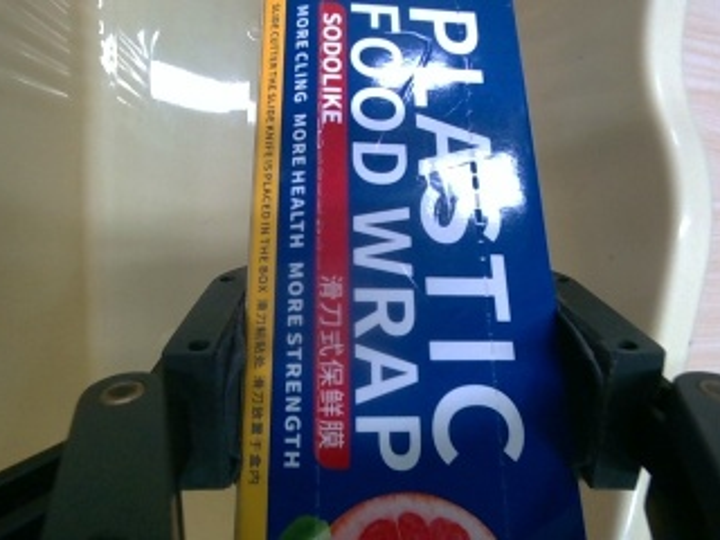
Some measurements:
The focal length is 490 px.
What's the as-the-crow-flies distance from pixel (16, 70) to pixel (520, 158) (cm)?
19.1 cm.

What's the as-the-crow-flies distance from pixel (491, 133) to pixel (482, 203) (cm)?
1.5 cm.

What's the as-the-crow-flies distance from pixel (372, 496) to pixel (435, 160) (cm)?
6.0 cm.

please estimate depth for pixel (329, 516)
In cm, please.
7.4 cm.

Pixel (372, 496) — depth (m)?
0.076 m.

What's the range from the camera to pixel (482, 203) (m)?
0.092 m.

